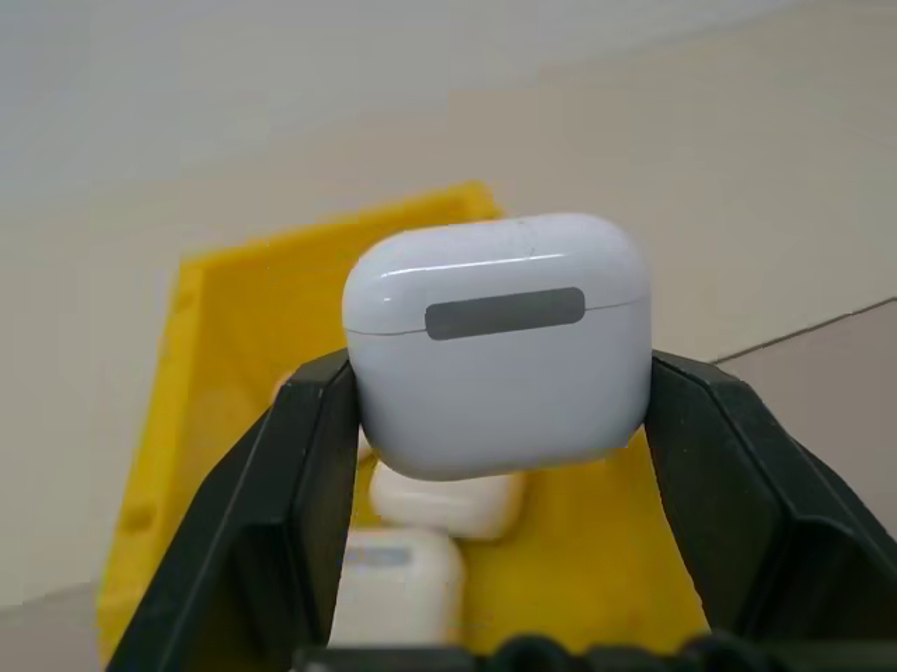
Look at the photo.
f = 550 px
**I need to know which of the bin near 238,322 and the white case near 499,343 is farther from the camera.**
the bin

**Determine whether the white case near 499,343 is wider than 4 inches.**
no

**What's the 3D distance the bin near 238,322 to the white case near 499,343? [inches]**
about 5.5 inches

